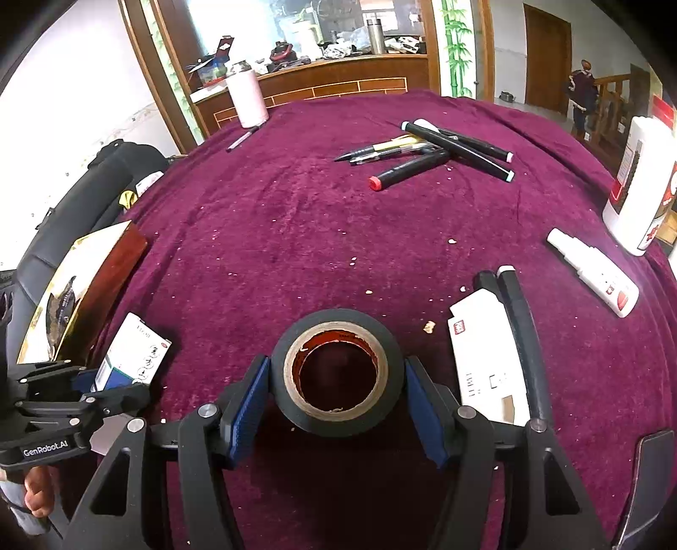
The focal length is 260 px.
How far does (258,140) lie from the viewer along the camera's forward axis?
412 mm

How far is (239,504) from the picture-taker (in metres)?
0.10

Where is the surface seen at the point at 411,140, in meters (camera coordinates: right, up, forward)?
(0.096, 0.191, 0.275)

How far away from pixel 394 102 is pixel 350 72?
637 millimetres

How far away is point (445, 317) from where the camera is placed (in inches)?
6.05

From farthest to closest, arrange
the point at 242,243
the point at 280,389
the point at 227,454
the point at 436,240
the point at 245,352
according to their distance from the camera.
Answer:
the point at 242,243 → the point at 436,240 → the point at 245,352 → the point at 280,389 → the point at 227,454

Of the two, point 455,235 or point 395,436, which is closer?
point 395,436

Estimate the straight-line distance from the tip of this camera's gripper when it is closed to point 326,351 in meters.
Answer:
0.03

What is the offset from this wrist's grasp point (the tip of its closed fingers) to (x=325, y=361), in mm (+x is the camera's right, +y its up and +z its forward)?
(-7, -5, 24)

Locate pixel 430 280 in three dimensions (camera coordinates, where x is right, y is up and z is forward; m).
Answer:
(0.066, 0.008, 0.172)

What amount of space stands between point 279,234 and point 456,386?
189 mm

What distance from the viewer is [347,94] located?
88.2cm

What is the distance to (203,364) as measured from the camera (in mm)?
165

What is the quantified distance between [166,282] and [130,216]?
26.8 cm

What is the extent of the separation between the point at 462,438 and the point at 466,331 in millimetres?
78

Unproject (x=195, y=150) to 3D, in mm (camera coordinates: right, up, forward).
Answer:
(-319, 325, 467)

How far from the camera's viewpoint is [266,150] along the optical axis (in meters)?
0.37

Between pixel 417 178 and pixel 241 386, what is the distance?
0.834ft

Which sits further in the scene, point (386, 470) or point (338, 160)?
point (338, 160)

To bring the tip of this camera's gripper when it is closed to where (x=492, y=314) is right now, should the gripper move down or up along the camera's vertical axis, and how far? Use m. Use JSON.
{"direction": "up", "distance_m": 0.025}

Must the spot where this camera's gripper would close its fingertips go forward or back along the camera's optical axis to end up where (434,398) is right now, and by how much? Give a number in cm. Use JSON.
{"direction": "back", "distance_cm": 4.8}

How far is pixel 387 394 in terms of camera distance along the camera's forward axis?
0.338 feet

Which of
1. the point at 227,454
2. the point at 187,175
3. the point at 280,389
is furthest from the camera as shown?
the point at 187,175

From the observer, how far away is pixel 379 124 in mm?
362

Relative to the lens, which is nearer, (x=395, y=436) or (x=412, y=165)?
(x=395, y=436)

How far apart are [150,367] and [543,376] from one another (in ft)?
0.83

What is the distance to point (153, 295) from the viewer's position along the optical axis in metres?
0.22
